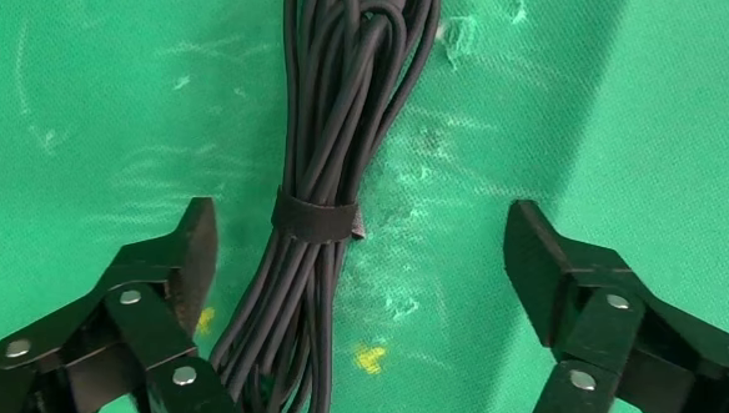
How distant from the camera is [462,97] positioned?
0.590 feet

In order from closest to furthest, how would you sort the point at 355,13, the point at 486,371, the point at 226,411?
the point at 226,411 → the point at 355,13 → the point at 486,371

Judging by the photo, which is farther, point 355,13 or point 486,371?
point 486,371

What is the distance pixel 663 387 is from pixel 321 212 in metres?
0.09

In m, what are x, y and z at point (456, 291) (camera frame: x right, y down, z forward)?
(0.033, 0.030, 0.198)

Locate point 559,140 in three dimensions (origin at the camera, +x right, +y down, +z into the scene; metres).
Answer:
(0.066, -0.023, 0.187)

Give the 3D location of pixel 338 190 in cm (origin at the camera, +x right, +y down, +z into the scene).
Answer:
(-0.8, -0.5, 16.7)

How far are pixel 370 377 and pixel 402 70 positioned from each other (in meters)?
0.11

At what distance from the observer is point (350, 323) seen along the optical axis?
0.647 ft

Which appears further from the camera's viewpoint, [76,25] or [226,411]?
[76,25]

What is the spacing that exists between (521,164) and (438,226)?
0.04 metres

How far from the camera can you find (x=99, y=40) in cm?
16.5

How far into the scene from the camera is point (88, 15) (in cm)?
16.3

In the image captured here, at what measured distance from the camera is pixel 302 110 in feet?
0.52

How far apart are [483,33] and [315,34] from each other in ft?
0.19

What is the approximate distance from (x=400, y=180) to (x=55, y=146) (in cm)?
11.5

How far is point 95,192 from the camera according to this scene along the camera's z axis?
0.580ft

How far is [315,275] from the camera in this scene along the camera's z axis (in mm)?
176

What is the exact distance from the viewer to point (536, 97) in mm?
182

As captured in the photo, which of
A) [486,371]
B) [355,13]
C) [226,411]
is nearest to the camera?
[226,411]

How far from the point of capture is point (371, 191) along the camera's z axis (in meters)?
0.18

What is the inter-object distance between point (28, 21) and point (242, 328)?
11.8 centimetres

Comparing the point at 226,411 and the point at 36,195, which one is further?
the point at 36,195
